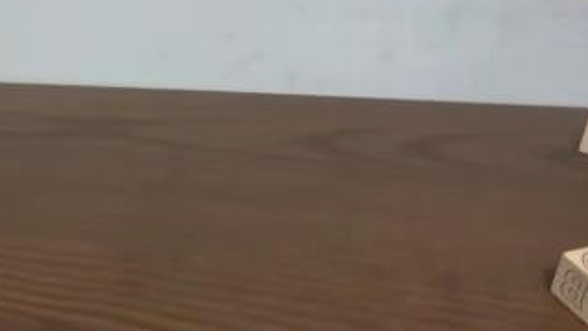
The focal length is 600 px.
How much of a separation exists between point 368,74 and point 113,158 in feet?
0.86

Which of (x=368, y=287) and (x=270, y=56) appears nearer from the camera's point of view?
(x=368, y=287)

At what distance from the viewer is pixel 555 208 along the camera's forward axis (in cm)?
45.5

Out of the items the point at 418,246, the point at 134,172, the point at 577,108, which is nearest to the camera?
the point at 418,246

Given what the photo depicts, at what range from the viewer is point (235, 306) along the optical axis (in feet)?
1.15

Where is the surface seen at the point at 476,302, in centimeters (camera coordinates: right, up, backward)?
(10.4, -8.0, -36.4)

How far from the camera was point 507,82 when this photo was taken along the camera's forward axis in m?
0.60

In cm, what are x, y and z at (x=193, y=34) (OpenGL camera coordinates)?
(-10.2, 13.1, -59.8)

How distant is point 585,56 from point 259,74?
11.59 inches

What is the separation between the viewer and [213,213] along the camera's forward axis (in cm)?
43.4

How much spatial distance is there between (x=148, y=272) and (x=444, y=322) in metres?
0.18

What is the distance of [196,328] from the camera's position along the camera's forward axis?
33.2 centimetres

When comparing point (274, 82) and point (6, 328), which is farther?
point (274, 82)

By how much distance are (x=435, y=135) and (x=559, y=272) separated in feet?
0.68

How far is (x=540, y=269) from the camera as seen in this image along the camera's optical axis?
15.47 inches

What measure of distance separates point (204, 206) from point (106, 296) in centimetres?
11.3

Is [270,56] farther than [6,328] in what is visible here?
Yes

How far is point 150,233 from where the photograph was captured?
408 millimetres

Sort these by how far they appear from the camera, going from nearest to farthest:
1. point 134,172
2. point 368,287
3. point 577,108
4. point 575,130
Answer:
1. point 368,287
2. point 134,172
3. point 575,130
4. point 577,108

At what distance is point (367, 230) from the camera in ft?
1.39

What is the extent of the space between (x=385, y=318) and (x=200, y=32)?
362 mm

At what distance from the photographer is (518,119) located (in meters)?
0.58

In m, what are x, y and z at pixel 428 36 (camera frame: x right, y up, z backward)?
(0.120, 0.119, -0.583)
